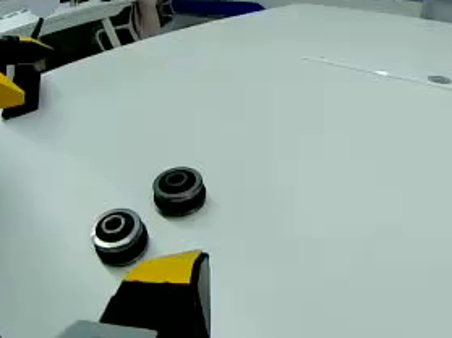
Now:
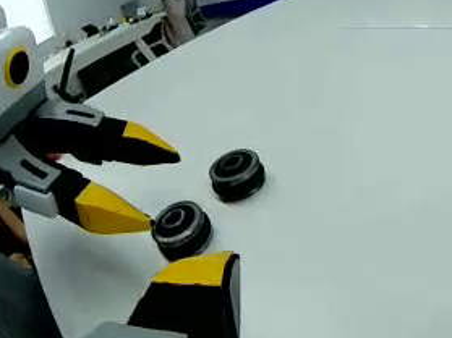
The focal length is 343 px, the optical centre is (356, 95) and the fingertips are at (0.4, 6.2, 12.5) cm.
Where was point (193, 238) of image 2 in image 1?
[130, 247]
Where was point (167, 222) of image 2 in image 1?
[107, 226]
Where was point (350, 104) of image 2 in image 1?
[300, 140]
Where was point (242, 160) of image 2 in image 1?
[186, 179]
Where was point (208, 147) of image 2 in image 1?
[154, 156]
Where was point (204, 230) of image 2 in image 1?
[142, 241]
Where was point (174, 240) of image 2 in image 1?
[112, 246]
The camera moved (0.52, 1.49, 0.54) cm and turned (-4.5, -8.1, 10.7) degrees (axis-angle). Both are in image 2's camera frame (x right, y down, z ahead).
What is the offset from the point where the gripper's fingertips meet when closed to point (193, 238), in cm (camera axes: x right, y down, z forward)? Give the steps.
Same point in image 1: (130, 247)
Lens distortion: too large to triangulate
Depth: about 18.7 cm
Right of the camera: about -10.4 cm
Down from the camera: about 9.1 cm
From the fingertips = (right, down, depth) - fingertips = (-10.4, 9.1, 18.7) - (0.4, 6.2, 12.5) = (-10.8, 2.9, 6.2) cm
Would closing now pinch that exact spot? no
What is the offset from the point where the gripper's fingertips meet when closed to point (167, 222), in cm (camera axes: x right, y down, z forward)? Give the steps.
Same point in image 1: (107, 226)
Lens distortion: too large to triangulate
Depth: about 19.4 cm
Right of the camera: about -12.7 cm
Down from the camera: about 8.5 cm
From the fingertips = (right, down, depth) - fingertips = (-12.7, 8.5, 19.4) - (0.4, 6.2, 12.5) = (-13.1, 2.3, 6.9) cm
Would closing now pinch that exact spot? no
